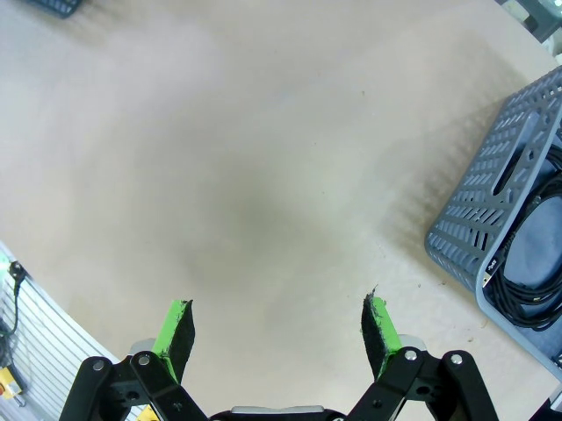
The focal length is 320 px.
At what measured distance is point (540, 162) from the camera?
142 mm

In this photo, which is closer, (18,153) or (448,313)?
(448,313)

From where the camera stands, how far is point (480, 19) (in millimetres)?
244

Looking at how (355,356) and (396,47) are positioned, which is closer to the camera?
(396,47)

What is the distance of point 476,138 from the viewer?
0.261 meters

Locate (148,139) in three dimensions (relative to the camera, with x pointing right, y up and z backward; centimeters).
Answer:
(-13.1, 7.8, -29.0)

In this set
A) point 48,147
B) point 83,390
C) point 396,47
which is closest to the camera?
point 83,390

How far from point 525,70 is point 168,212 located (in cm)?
41.0

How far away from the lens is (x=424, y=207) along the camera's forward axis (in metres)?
0.273

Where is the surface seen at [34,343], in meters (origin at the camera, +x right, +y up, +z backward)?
(-0.544, -0.279, -0.510)

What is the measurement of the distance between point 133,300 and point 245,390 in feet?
0.516

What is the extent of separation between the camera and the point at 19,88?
30.0 cm

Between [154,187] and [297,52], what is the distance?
0.620 feet

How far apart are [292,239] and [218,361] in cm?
15.6

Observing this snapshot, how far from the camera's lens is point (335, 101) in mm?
270

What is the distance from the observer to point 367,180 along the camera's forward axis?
27.6cm

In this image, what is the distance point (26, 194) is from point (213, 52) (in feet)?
0.963

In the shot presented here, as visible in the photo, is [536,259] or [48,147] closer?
[536,259]

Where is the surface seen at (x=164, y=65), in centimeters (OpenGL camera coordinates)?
(-11.7, 15.4, -28.1)

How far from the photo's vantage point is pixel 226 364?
0.309 m

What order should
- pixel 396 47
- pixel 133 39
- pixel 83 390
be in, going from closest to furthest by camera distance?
1. pixel 83 390
2. pixel 396 47
3. pixel 133 39

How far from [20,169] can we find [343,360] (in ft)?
1.488

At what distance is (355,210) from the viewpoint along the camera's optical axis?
0.917ft
